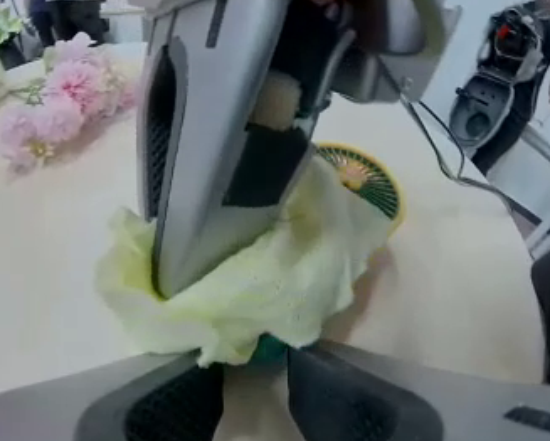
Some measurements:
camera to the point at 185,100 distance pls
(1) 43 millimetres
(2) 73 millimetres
2
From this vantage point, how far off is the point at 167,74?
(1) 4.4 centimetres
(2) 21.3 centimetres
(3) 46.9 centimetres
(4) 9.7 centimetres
4
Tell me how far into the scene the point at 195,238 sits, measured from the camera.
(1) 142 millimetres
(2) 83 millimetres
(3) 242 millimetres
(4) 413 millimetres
2
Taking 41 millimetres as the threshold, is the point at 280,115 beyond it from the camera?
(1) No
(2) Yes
2
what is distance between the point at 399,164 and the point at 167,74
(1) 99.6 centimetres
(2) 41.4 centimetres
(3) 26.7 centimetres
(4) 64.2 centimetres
3
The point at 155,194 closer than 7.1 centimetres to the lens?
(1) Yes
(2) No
2
